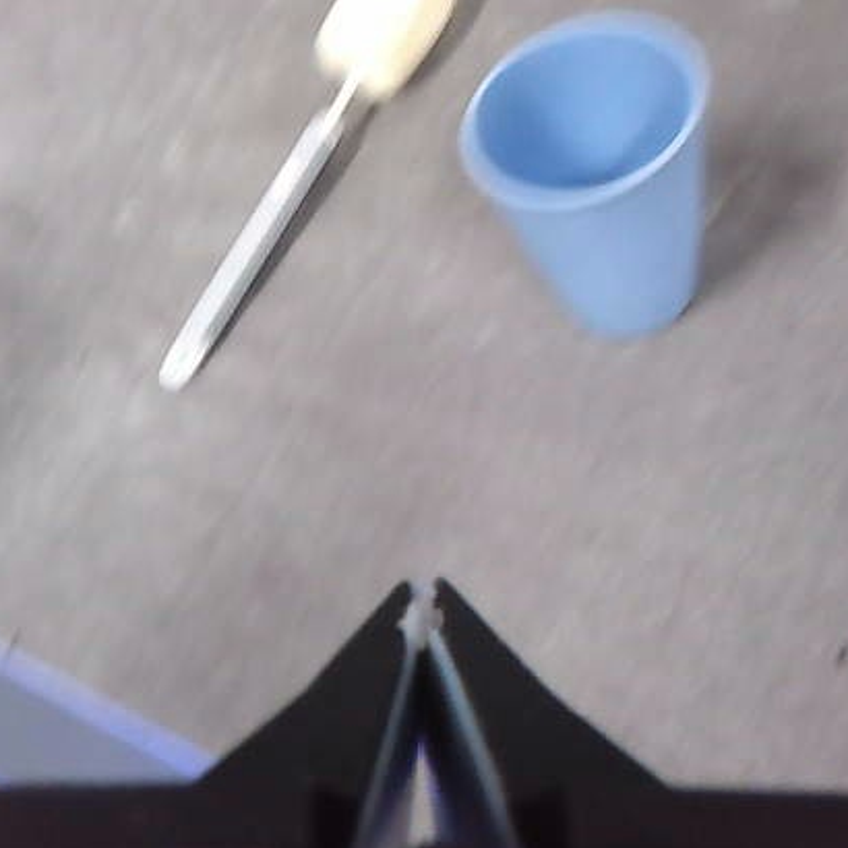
From this vantage point, how far off is the light blue cup near (580, 137)? Report lengths in centimeters. Number only.
37.0

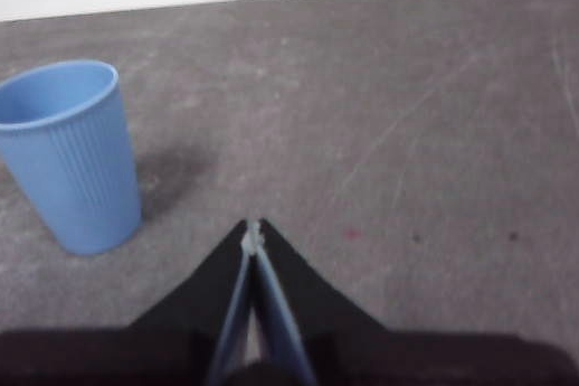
From this vantage point, how far off is the light blue cup near (51, 120)? Report lengths in centimeters. Number only.
26.1

